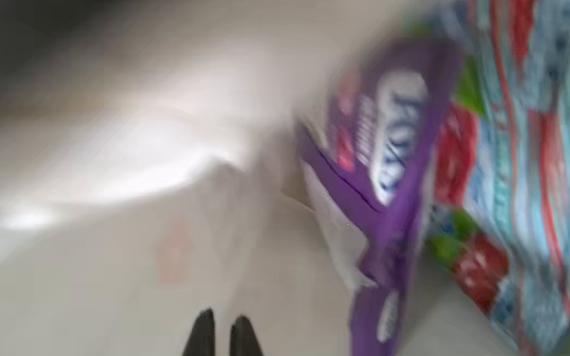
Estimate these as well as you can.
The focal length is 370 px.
- the point at 517,221 compared to the point at 523,17, nearer: The point at 523,17.
- estimated depth of the point at 537,225: 159 mm.
- 3D dist the point at 517,221 to the point at 537,225: 7 mm.
